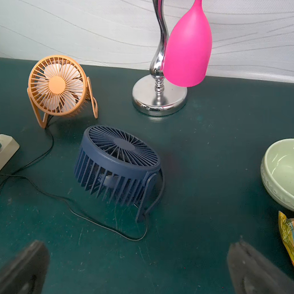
which nearer pixel x=72, y=187 or the navy fan near x=118, y=162 = navy fan near x=118, y=162
which nearer pixel x=143, y=149 or pixel x=60, y=64 = pixel x=143, y=149
which nearer pixel x=82, y=33 or pixel x=149, y=227 = pixel x=149, y=227
which nearer pixel x=235, y=39 or pixel x=87, y=277 = pixel x=87, y=277
Euclidean distance pixel x=60, y=64 to the navy fan near x=118, y=162 (inches) = 12
spatial distance pixel x=82, y=33 to pixel x=72, y=187 (inches) = 18
